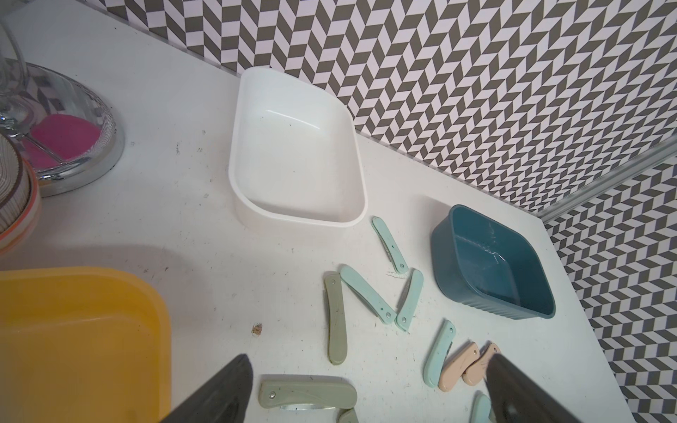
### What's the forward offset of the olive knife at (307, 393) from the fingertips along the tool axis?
About 8.0 centimeters

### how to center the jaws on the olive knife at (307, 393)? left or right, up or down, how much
5.3 centimeters to the left, 16.4 centimeters down

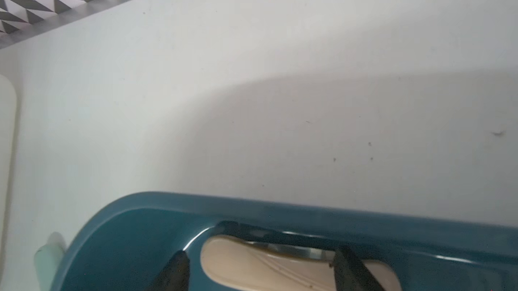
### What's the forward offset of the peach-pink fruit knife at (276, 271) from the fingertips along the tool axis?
About 0.6 centimeters

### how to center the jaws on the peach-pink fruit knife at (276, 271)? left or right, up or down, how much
1.2 centimeters to the right, 1.4 centimeters down

